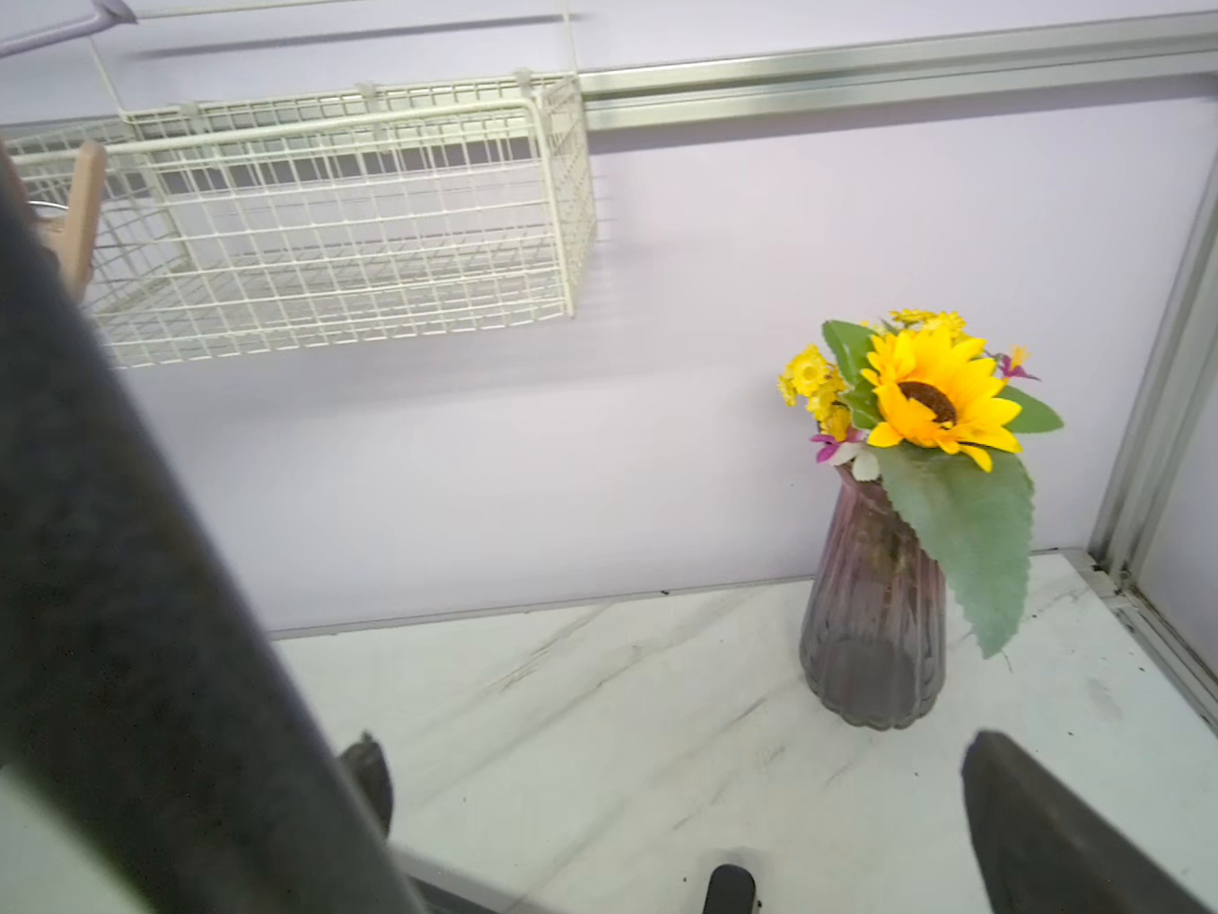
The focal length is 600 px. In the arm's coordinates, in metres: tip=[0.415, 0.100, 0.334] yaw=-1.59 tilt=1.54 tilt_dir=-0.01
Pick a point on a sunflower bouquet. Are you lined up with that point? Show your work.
Sunflower bouquet: at (918, 408)
Going straight down, the gripper lands: below the image
Error right in the image ~ 0.106 m
Error up in the image ~ 0.187 m
Image right, in the arm's axes = (cos(yaw), sin(yaw)) = (cos(-1.59), sin(-1.59)) = (-0.019, -1.000)
Image up, in the arm's axes = (-sin(yaw), cos(yaw)) = (1.000, -0.019)
Move = error right * image right + error up * image up = 0.106 * (-0.019, -1.000) + 0.187 * (1.000, -0.019) = (0.185, -0.110) m
New position = tip + move = (0.415, 0.100) + (0.185, -0.110) = (0.600, -0.010) m
Length of the move = sqrt(0.185**2 + (-0.110)**2) = 0.215 m
Lined up (within 0.02 m)? 0.215 >= 0.02, so no
